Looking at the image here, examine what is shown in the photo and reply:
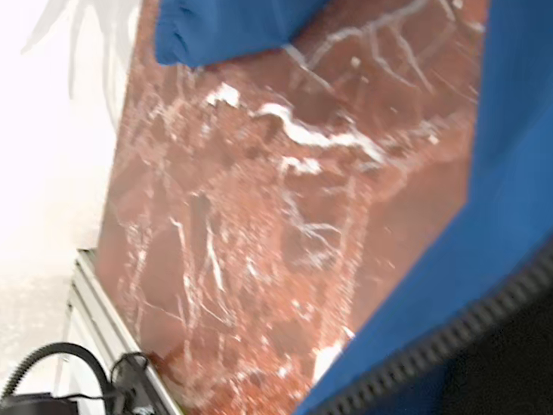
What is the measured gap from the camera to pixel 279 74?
13.66 inches

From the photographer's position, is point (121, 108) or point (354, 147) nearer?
point (354, 147)

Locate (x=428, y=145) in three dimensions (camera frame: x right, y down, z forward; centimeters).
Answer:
(6.7, -2.6, 25.2)

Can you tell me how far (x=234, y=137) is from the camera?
380 mm

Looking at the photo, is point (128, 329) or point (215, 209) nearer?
point (215, 209)

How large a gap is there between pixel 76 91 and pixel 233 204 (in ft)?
1.10

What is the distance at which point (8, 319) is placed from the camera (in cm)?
62.9

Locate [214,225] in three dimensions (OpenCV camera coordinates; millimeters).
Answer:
(-51, 14, 392)

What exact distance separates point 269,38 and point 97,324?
391 millimetres

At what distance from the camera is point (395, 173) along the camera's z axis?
0.868 feet

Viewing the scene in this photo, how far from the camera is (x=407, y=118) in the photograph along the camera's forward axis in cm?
26.2

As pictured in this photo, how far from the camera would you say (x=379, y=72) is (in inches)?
10.99

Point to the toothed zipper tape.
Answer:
[548, 277]

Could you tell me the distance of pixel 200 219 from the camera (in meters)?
0.41

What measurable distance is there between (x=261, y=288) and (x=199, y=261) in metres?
0.08

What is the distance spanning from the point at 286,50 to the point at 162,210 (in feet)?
0.64

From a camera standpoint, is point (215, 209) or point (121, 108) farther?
point (121, 108)

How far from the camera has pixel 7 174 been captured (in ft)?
1.90
